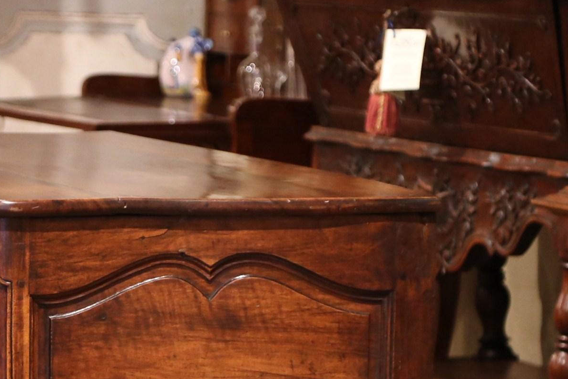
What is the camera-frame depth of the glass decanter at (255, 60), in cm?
528.5
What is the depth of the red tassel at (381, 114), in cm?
435.2
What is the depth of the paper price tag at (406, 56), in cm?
416.4
